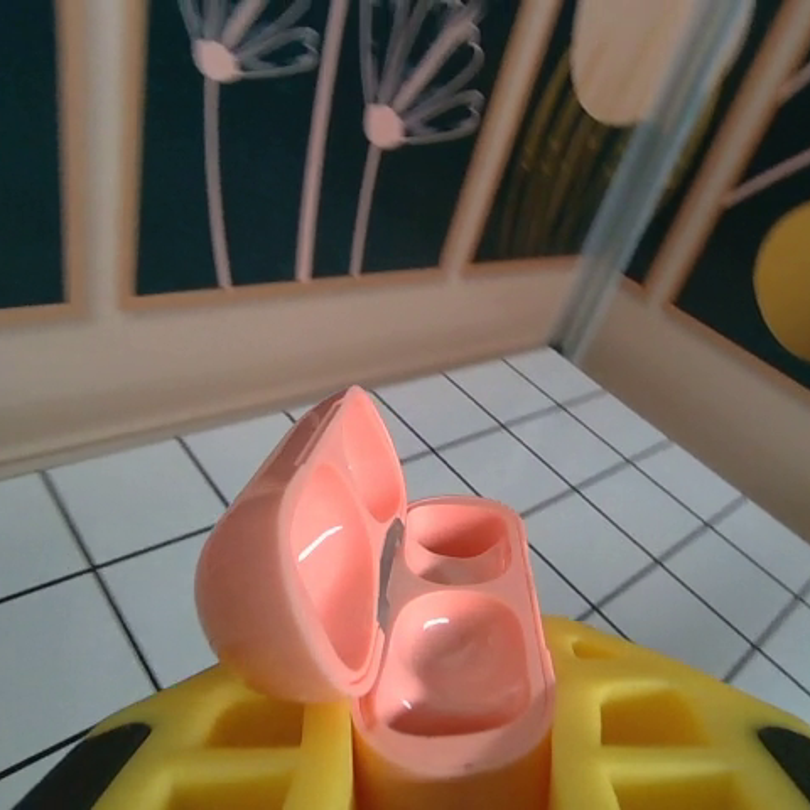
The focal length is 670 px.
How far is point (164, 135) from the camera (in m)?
0.425
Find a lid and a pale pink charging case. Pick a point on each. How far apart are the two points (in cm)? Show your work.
Lid: pixel (296, 561), depth ≈ 6.2 cm
Pale pink charging case: pixel (449, 682), depth ≈ 7.3 cm
Gap across the image ≈ 2.1 cm
Depth gap = 7.3 − 6.2 = 1.1 cm
Total distance = √(gap across the image² + depth gap²) = √(2.1² + 1.1²) = 2.4 cm
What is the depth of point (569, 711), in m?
0.066
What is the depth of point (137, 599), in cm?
41.3
